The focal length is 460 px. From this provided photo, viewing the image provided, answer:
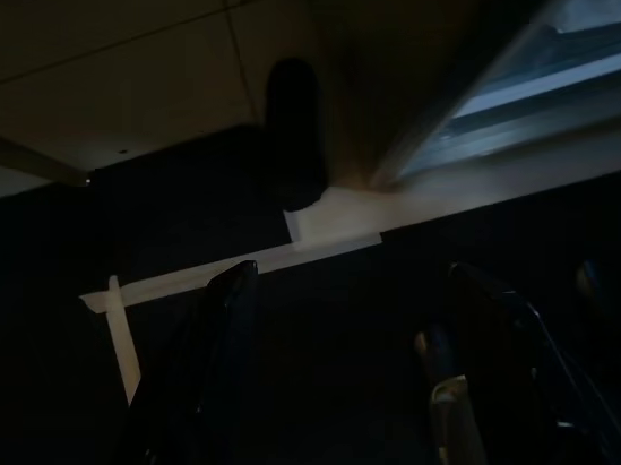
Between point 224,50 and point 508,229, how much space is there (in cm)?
45.8

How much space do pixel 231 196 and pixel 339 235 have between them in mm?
159

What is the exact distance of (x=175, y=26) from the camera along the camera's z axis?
654 millimetres

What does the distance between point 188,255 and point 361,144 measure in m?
0.281

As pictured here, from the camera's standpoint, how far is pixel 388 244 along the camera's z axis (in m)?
0.612

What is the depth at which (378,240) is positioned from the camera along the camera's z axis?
2.015 feet

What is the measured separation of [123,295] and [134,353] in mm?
81

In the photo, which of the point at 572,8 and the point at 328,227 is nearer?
the point at 572,8

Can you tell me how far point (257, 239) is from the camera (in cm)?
63.1

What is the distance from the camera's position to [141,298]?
645 mm

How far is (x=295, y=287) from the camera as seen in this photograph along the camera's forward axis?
62.3 centimetres

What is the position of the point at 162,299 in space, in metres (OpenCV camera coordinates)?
(-0.205, 0.092, 0.642)

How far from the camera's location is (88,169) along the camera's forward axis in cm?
66.1

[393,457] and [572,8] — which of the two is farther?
[393,457]

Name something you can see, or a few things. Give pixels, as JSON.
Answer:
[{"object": "floor", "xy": [121, 53]}]

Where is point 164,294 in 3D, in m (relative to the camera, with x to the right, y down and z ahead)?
(-0.202, 0.086, 0.642)

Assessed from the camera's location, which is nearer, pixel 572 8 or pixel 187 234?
pixel 572 8

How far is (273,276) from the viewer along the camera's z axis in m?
0.626
